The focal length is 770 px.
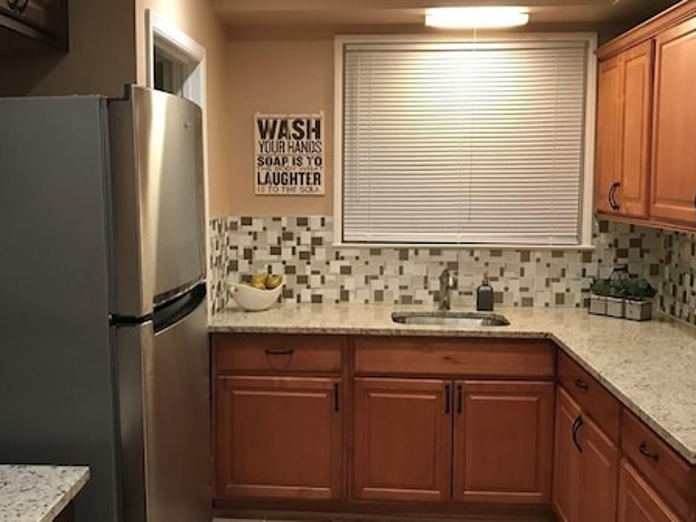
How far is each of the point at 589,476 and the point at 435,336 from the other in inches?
34.0

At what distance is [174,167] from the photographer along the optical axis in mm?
1979

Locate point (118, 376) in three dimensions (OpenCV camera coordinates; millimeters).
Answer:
(-536, 271, 1782)

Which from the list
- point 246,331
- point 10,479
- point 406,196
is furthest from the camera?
point 406,196

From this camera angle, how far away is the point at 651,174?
124 inches

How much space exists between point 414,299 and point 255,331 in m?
0.98

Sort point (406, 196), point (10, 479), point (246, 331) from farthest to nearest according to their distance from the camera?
point (406, 196) > point (246, 331) > point (10, 479)

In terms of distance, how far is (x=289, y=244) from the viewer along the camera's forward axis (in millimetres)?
4022

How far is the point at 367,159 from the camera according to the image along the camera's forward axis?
400cm

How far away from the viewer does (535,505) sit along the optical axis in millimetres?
3456

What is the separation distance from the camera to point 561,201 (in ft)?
13.1

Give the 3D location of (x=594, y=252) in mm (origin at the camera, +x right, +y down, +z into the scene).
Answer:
(1249, -43, 3974)

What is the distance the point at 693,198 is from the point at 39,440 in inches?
88.4

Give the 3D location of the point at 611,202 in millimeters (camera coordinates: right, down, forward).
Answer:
(1212, -269, 3607)

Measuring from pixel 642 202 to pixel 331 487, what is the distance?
5.99 ft

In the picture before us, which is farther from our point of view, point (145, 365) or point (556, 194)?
point (556, 194)

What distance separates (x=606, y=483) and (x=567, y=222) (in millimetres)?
1675

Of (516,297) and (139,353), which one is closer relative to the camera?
(139,353)

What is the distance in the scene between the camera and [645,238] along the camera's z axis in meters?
3.95

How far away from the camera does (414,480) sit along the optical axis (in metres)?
3.47

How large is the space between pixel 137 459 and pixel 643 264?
116 inches

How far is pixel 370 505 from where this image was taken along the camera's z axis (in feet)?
11.6

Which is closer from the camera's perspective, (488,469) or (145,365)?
(145,365)
